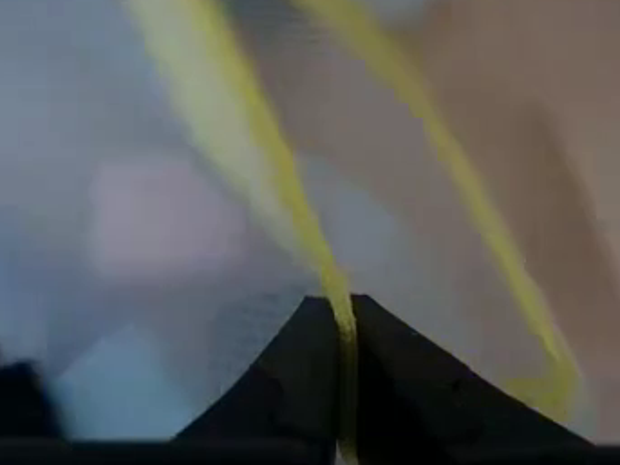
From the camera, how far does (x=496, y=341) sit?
0.173 metres

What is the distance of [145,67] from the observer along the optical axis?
22.4cm

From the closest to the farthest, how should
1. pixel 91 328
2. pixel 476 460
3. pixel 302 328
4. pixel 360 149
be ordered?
pixel 476 460 → pixel 302 328 → pixel 91 328 → pixel 360 149

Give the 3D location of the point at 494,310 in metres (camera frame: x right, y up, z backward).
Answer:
(0.055, -0.023, -0.178)

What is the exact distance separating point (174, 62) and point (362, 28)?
75mm

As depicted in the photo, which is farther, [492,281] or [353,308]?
[492,281]

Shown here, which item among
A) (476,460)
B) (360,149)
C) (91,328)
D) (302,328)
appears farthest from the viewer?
(360,149)

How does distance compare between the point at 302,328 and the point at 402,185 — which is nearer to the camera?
the point at 302,328

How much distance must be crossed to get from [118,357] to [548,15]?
19.9 centimetres

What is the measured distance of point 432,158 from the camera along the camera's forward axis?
7.98 inches

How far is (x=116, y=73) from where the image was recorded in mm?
223

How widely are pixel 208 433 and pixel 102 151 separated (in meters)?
0.170

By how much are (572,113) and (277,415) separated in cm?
18.2

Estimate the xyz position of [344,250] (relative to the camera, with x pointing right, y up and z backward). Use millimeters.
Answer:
(11, -6, -191)

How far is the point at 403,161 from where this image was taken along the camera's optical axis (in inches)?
7.99

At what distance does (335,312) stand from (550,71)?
16.1 cm

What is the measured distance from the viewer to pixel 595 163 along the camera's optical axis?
0.644 ft

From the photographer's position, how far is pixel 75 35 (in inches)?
9.16

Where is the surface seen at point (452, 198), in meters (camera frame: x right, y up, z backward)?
(0.047, 0.011, -0.195)

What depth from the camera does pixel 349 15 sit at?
232mm

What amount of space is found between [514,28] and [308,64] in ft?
0.262

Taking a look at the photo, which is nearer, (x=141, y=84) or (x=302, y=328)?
(x=302, y=328)

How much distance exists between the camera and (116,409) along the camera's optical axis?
168 millimetres
